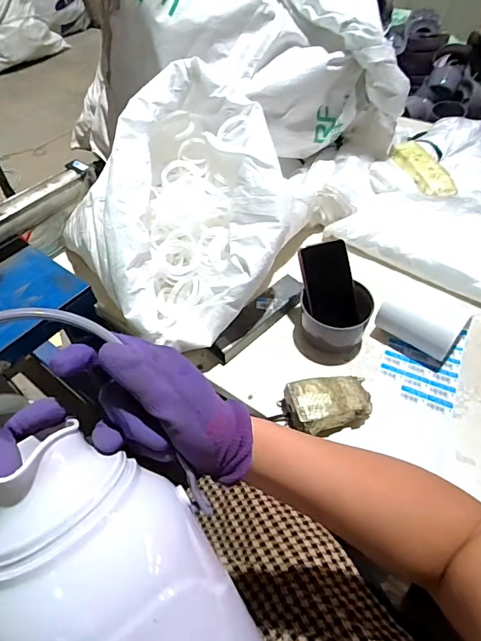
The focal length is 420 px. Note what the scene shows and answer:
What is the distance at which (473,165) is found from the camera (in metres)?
0.944

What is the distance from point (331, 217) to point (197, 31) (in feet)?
1.397

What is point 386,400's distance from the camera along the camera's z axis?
0.634 m

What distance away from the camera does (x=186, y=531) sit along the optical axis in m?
0.318

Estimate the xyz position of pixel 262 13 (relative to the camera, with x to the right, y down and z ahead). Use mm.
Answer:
(42, -580, 755)

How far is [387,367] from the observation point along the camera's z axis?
2.173 feet

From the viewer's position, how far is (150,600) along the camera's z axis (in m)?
0.285

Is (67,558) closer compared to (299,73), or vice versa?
(67,558)

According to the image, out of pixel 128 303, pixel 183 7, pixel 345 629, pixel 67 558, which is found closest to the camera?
pixel 67 558

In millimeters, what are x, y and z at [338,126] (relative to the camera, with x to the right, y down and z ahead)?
(200, -399, 842)

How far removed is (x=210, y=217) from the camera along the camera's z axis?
2.383 ft

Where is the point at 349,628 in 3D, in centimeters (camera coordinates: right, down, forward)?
(11.2, 31.7, 46.3)

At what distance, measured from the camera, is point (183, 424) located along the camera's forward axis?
0.292 meters

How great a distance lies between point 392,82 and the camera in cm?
76.1

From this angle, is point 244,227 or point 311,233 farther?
point 311,233

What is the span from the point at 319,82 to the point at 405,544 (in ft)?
2.510

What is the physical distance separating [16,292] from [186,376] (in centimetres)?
52.1

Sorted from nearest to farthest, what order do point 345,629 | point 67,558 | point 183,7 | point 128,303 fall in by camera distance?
point 67,558
point 345,629
point 128,303
point 183,7

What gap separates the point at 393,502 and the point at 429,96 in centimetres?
156.1

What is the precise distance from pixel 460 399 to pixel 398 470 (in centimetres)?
31.6

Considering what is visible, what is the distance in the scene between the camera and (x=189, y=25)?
71.1cm

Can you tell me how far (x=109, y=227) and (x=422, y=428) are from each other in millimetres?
529

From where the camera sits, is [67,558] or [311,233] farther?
[311,233]
